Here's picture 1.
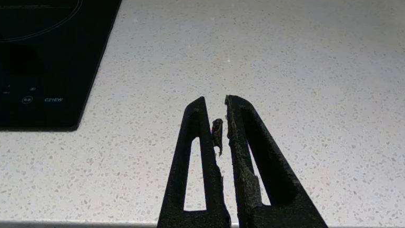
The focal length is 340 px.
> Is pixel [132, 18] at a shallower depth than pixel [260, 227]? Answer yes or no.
No
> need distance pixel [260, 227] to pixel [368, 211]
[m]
0.248
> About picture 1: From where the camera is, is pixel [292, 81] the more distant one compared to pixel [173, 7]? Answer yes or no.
No
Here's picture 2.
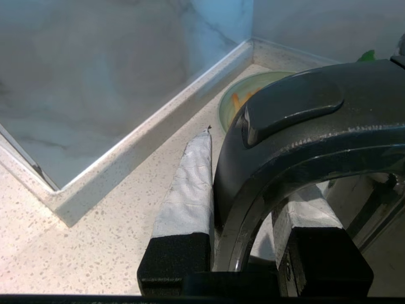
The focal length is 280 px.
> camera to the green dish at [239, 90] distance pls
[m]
0.465
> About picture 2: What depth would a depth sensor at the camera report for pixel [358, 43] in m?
0.344
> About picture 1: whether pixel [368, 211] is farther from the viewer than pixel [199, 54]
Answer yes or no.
No
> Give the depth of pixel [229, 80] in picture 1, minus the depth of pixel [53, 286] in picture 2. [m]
0.110
